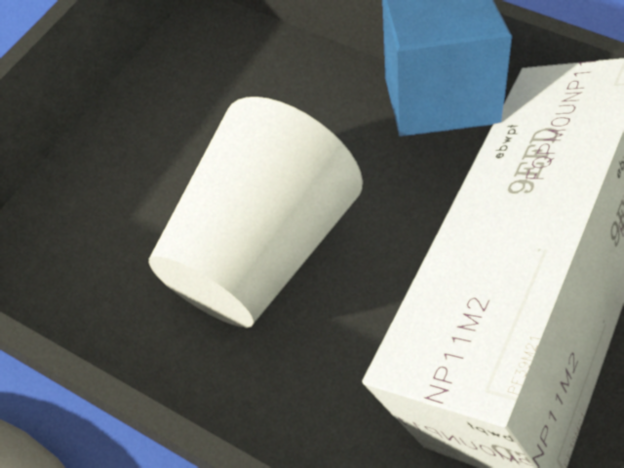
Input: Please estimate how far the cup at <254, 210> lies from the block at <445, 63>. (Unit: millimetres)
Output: Looks like 120 millimeters.
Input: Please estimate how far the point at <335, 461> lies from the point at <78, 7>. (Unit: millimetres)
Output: Looks like 300 millimeters.
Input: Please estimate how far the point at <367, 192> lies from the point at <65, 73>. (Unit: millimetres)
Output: Looks like 201 millimeters.
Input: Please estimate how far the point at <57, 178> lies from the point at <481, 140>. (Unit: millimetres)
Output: Looks like 272 millimeters.
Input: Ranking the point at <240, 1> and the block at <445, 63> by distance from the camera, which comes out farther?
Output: Probably the point at <240, 1>.
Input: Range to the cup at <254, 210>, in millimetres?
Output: Maybe 315 millimeters.
